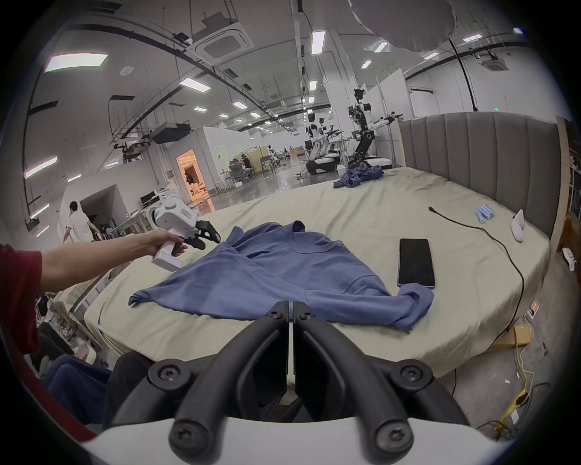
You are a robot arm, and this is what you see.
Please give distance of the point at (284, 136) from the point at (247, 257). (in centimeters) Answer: 790.3 cm
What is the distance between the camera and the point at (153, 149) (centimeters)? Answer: 560.6 cm
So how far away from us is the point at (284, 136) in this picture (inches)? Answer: 276.2 in
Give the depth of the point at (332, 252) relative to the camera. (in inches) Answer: 15.7 in
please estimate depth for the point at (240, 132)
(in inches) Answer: 279.1 in
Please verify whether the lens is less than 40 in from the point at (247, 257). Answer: Yep
